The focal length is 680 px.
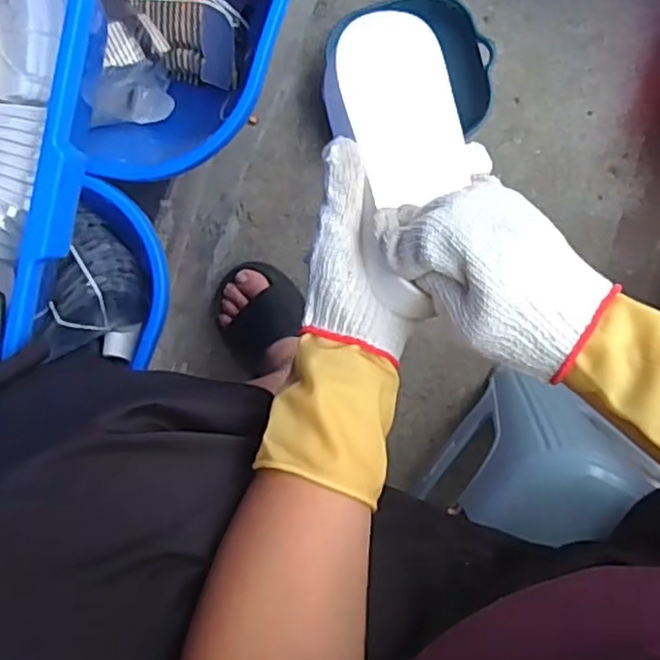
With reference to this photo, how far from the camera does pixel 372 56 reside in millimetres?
491

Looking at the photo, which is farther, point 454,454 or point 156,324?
point 454,454

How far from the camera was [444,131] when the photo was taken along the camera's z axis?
47.8 cm

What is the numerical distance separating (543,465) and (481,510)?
2.56 inches

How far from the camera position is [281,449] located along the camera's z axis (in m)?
0.422

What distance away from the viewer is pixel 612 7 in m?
0.792

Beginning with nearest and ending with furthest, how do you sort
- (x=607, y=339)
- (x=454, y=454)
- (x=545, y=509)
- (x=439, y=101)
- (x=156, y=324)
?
(x=607, y=339)
(x=439, y=101)
(x=545, y=509)
(x=156, y=324)
(x=454, y=454)

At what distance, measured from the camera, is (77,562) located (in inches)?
15.78

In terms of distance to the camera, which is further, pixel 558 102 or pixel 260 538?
pixel 558 102

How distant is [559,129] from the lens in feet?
2.669

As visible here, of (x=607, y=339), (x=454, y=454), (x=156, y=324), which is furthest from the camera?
(x=454, y=454)

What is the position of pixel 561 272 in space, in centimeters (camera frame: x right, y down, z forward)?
(13.6, -3.4, 38.4)

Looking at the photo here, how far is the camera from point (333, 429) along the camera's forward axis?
0.419 meters

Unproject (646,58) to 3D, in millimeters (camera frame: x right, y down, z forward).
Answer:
(394, -337, 785)

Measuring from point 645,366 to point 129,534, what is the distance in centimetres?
30.1

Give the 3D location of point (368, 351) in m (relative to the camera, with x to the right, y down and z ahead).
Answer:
(0.026, 0.013, 0.452)

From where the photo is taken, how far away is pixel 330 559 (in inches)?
15.61

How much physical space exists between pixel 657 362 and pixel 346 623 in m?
0.224

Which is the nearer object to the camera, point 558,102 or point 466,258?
point 466,258

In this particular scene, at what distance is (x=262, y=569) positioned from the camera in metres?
0.385

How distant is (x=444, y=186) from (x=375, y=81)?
0.098 meters

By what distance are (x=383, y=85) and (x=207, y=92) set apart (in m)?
0.347

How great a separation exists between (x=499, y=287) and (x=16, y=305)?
1.130ft
